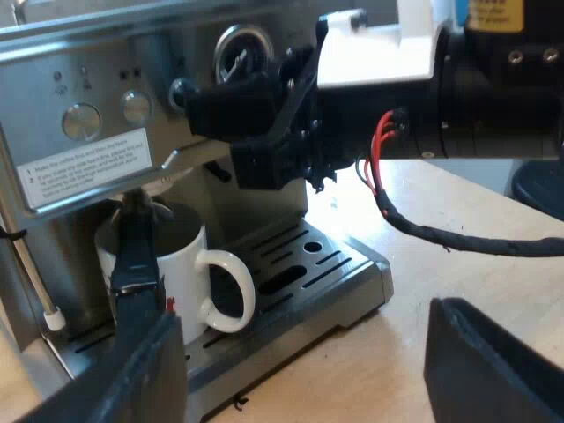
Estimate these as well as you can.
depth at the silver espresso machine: 274 millimeters.
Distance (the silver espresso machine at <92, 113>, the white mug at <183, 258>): 141 millimeters.
